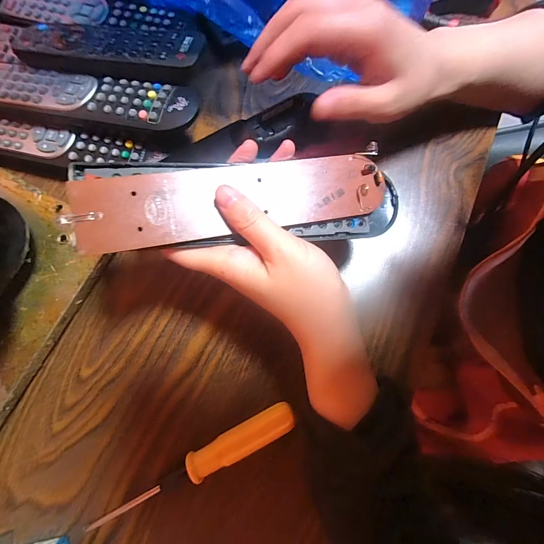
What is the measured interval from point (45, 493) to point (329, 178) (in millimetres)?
300

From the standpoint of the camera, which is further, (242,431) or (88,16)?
(88,16)

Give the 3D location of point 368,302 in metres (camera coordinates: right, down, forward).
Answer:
(0.080, 0.025, 0.245)

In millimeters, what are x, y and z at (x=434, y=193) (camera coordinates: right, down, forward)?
(144, -70, 262)

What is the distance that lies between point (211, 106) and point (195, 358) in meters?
0.229

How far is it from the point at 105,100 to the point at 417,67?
0.227 metres

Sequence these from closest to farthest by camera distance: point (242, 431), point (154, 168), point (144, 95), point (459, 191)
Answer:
1. point (154, 168)
2. point (242, 431)
3. point (144, 95)
4. point (459, 191)

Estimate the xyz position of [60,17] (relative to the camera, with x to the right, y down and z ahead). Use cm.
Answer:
(-19.8, -23.9, 27.7)

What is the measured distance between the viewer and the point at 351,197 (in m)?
0.191

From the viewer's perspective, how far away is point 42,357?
0.226m

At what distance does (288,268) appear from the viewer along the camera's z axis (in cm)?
15.8

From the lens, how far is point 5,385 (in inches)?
8.87

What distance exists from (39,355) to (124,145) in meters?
0.178

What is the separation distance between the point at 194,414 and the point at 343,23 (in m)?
0.275

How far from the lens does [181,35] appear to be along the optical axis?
0.236 meters

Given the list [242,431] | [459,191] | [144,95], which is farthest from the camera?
[459,191]

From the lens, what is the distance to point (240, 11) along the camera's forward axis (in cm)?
21.3

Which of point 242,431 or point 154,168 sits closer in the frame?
point 154,168

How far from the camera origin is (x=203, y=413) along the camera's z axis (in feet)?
0.738

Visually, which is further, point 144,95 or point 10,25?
point 10,25

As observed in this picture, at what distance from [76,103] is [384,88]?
0.763 feet

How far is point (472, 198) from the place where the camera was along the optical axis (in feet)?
0.854

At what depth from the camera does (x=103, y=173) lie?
0.537ft
